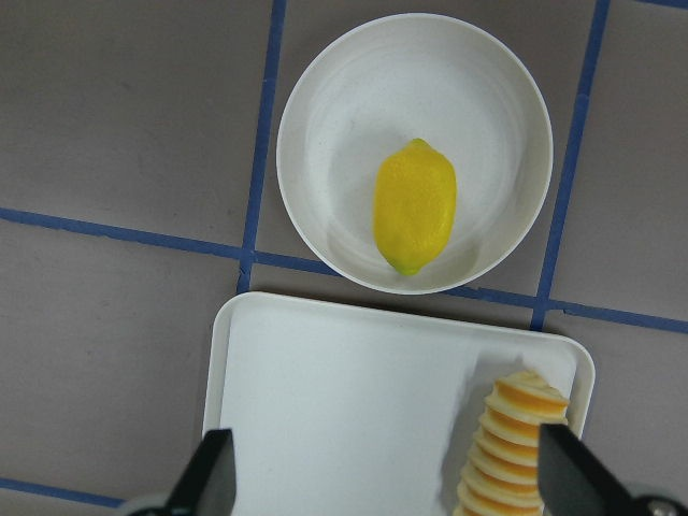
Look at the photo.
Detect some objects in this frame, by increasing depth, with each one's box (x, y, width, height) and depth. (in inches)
1. yellow lemon: [373, 139, 84, 136]; 12.9 in
2. sliced bread roll: [454, 371, 115, 145]; 14.6 in
3. white bowl: [277, 13, 276, 280]; 14.6 in
4. white tray: [203, 292, 391, 224]; 16.3 in

